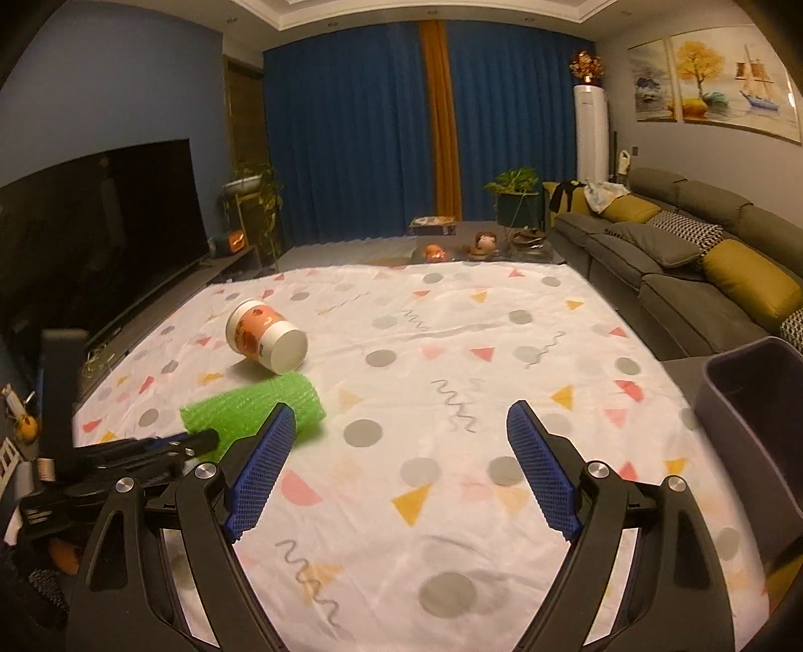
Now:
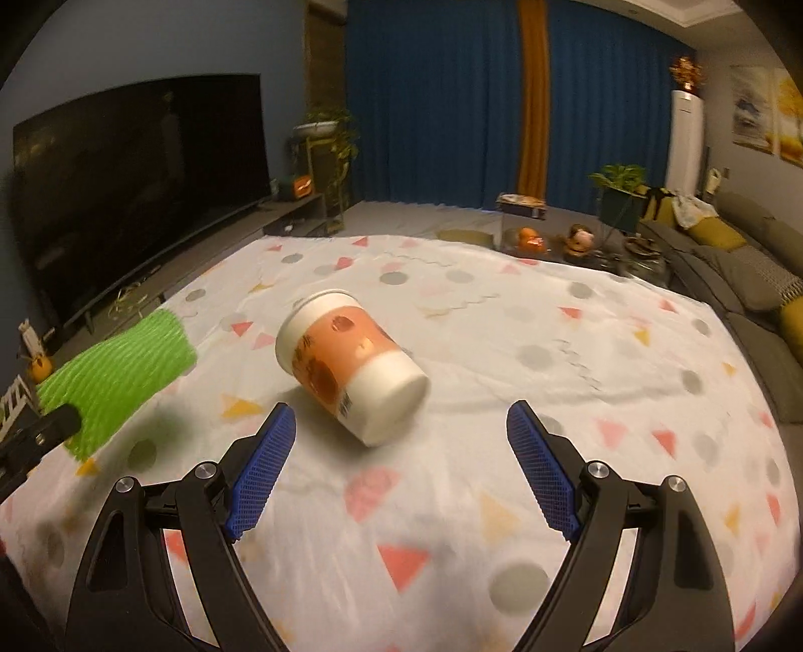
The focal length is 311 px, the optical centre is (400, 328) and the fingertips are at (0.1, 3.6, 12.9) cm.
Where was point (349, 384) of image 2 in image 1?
[261, 337]
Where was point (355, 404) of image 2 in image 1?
[264, 347]
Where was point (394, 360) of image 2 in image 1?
[282, 323]
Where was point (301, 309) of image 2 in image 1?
[237, 310]
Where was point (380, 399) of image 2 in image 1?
[274, 341]
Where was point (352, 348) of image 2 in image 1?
[262, 321]
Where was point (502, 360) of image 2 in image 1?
[362, 327]
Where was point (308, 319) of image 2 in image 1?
[240, 313]
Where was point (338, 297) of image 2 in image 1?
[255, 302]
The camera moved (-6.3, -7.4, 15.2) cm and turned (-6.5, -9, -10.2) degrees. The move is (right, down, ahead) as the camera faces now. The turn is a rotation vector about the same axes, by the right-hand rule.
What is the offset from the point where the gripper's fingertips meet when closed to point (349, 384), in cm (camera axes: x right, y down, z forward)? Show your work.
Same point in image 1: (261, 337)
Lens distortion: small
Without the rotation = (261, 337) rotated by (6.5, 9, 10.2) degrees = (319, 283)
Disparity in y = 283 - 384 = -101 px
Pixels from centre = 283 - 328 = -45 px
Depth = (focal length * move down - pixels from centre * move ahead) / disparity = (311 * (-7.4) - (-45) * 15.2) / (-101) = (-2301.4 - (-684)) / (-101) = -1617.4 / (-101) = 16.0 cm
Right of the camera = (x - centre x) * depth / focal length = (349 - 400) * 16.0 / 311 = -2.6 cm
Down from the camera = (y - centre y) * depth / focal length = (384 - 328) * 16.0 / 311 = 2.9 cm
From the fingertips = (right, down, depth) - fingertips = (-2.6, 2.9, 16.0) - (0.1, 3.6, 12.9) = (-2.7, -0.7, 3.1) cm
Would the fingertips close on that exact spot? no
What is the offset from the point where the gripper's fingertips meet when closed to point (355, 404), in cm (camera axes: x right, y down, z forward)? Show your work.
Same point in image 1: (264, 347)
Lens distortion: small
Without the rotation = (264, 347) rotated by (6.5, 9, 10.2) degrees = (320, 293)
Disparity in y = 293 - 404 = -111 px
Pixels from centre = 293 - 328 = -35 px
Depth = (focal length * move down - pixels from centre * move ahead) / disparity = (311 * (-7.4) - (-35) * 15.2) / (-111) = (-2301.4 - (-532)) / (-111) = -1769.4 / (-111) = 15.9 cm
Right of the camera = (x - centre x) * depth / focal length = (355 - 400) * 15.9 / 311 = -2.3 cm
Down from the camera = (y - centre y) * depth / focal length = (404 - 328) * 15.9 / 311 = 3.9 cm
From the fingertips = (right, down, depth) - fingertips = (-2.3, 3.9, 15.9) - (0.1, 3.6, 12.9) = (-2.4, 0.3, 3.0) cm
Would the fingertips close on that exact spot? no
